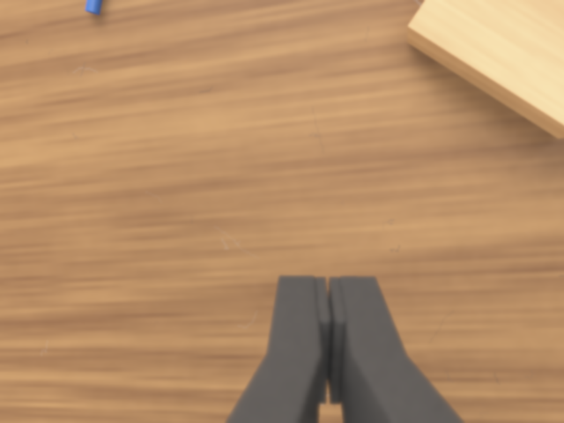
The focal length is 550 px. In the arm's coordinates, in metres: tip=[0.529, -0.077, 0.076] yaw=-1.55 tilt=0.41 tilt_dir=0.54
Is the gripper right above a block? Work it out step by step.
Block: at (536, 53)
Spot straight below the gripper: (350, 266)
Gap right in the image ≈ 0.052 m
Gap up in the image ≈ 0.067 m
Image right, in the arm's axes = (cos(yaw), sin(yaw)) = (cos(-1.55), sin(-1.55)) = (0.021, -1.000)
Image up, in the arm's axes = (-sin(yaw), cos(yaw)) = (1.000, 0.021)
Move = gap right × image right + gap up × image up = 0.052 × (0.021, -1.000) + 0.067 × (1.000, 0.021) = (0.068, -0.051) m
Target = tip + move = (0.529, -0.077) + (0.068, -0.051) = (0.597, -0.128) m
Length of the move = √(0.068² + (-0.051)²) = 0.085 m
Lined up (within 0.02 m)? 0.085 ≥ 0.02, so no
